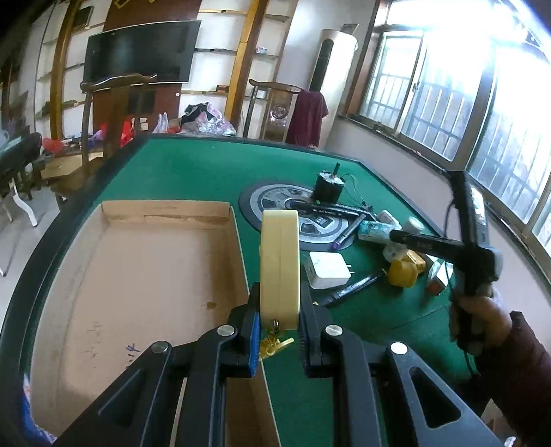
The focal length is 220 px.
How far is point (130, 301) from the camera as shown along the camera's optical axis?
17.5 centimetres

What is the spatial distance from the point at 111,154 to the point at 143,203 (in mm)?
803

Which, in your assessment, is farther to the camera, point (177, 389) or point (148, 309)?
point (148, 309)

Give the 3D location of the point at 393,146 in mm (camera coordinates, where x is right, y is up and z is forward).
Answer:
(896, 601, 1409)

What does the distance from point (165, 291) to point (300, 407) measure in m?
0.174

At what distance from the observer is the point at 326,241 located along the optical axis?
340 millimetres

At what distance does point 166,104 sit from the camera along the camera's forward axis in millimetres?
1737

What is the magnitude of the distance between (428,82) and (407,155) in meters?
0.729

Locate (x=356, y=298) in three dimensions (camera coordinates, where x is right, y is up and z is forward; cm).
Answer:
(10.6, -9.7, 25.7)

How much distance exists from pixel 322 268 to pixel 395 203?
1.503 ft

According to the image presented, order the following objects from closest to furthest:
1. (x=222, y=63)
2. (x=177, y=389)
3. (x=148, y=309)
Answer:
(x=177, y=389)
(x=148, y=309)
(x=222, y=63)

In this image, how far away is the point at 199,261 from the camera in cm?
24.2

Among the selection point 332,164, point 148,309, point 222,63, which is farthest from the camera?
point 222,63

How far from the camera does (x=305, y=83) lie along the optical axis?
187.5cm

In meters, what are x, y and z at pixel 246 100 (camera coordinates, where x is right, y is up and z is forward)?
(-0.291, 1.259, 1.937)

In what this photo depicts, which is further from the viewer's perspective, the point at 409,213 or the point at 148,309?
the point at 409,213

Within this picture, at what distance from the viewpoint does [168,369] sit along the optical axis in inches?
2.16

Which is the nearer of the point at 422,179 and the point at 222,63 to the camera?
the point at 422,179

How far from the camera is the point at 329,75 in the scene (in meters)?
1.585

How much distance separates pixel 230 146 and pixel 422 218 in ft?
2.009

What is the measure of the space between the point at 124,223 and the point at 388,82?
2316 mm

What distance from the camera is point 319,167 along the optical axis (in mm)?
647

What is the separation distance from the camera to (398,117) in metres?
1.413
